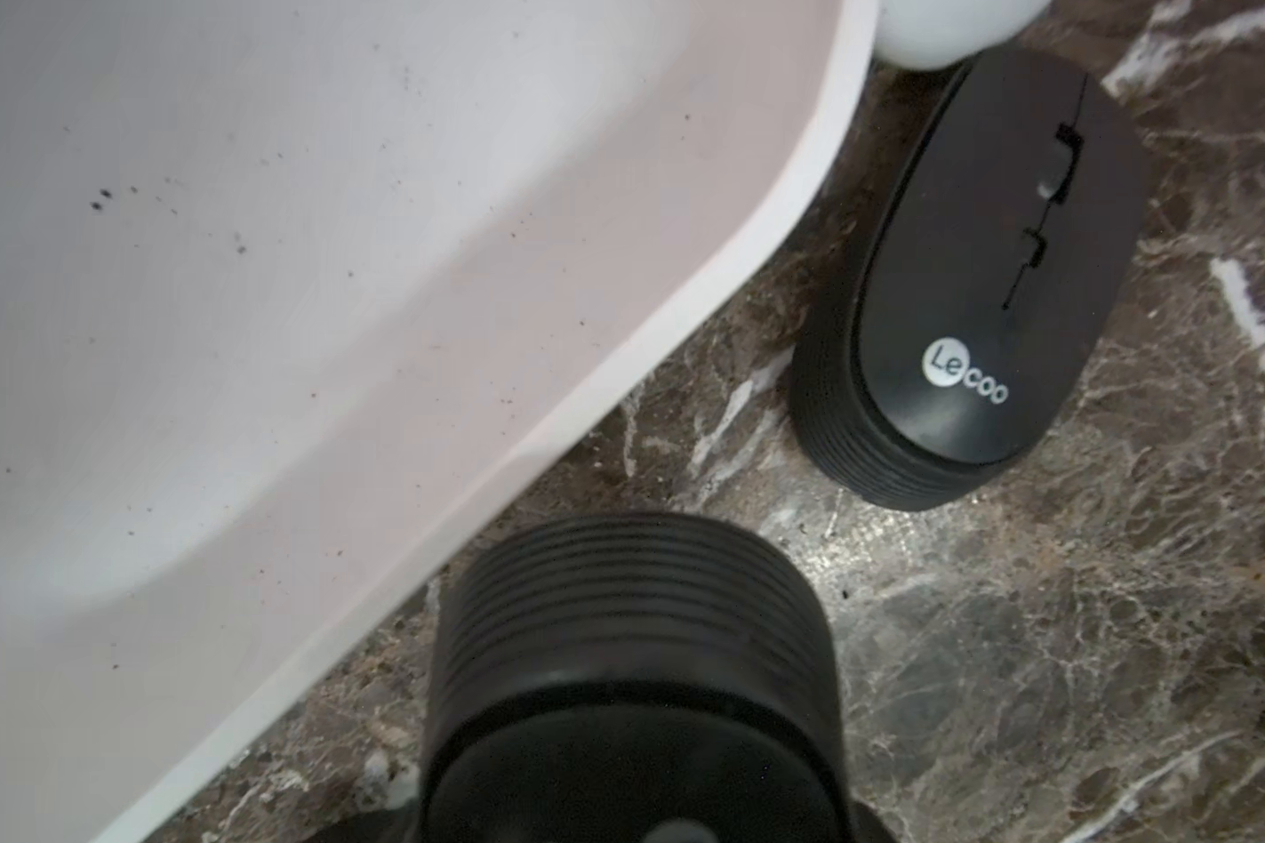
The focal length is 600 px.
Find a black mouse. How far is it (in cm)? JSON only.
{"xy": [948, 340], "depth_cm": 12.4}
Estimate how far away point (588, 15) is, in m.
0.134
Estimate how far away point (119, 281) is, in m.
0.141
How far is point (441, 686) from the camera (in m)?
0.072
